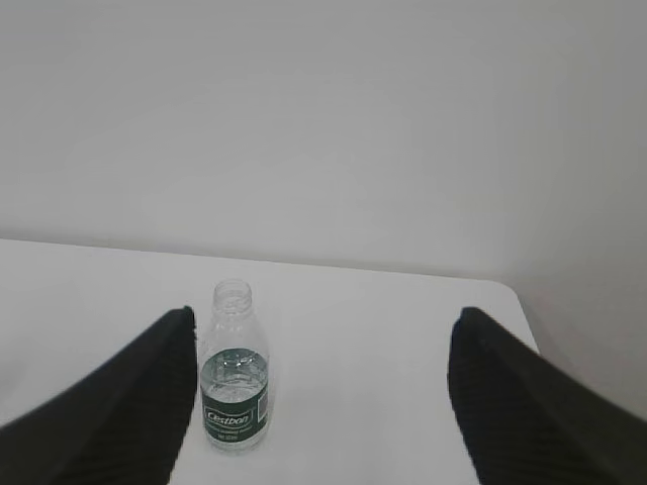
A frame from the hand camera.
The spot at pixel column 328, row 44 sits 53.7 cm from the camera.
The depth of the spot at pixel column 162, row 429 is 9.7 cm.
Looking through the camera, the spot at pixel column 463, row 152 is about 60.1 cm away.
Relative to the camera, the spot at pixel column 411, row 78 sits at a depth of 55.3 cm.
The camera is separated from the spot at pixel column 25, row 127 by 62.0 cm.
